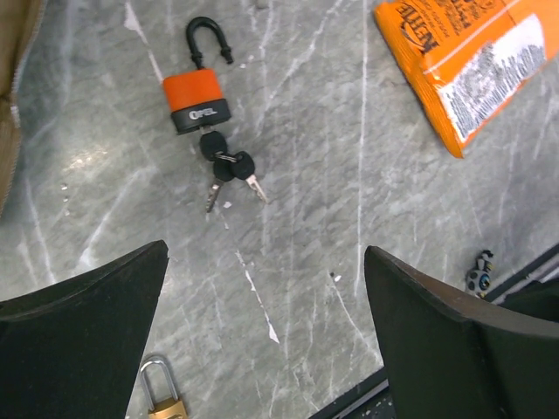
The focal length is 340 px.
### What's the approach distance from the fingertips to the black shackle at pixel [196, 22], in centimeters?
20.8

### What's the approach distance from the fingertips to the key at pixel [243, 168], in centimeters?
13.8

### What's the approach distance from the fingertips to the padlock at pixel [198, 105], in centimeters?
15.0

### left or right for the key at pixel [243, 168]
left

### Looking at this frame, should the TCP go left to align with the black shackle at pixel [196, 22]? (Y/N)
Y.

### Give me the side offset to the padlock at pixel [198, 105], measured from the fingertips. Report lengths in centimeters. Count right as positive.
-5.8

